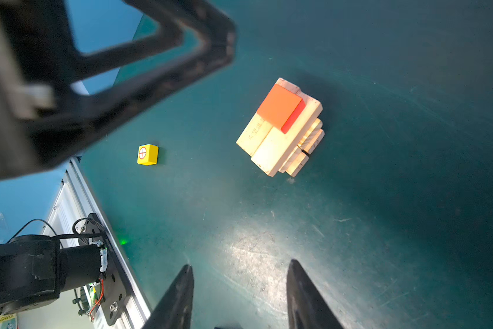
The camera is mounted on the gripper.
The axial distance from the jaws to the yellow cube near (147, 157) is 9.3 inches.
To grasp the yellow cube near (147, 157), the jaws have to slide left.
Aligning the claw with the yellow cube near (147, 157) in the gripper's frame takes 5.4 inches left and 2.2 inches down.
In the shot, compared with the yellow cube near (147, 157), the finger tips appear lower.
